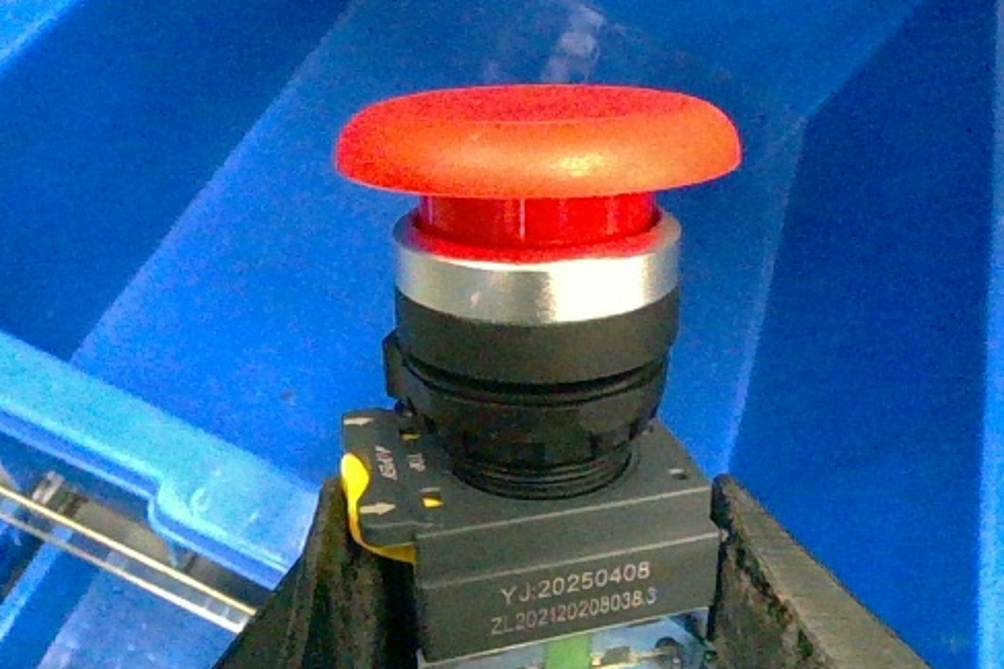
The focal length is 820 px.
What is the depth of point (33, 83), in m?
0.237
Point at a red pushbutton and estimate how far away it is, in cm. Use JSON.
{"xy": [515, 165], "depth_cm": 6.9}
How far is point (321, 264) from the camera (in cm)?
41.6
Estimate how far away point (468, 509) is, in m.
0.079
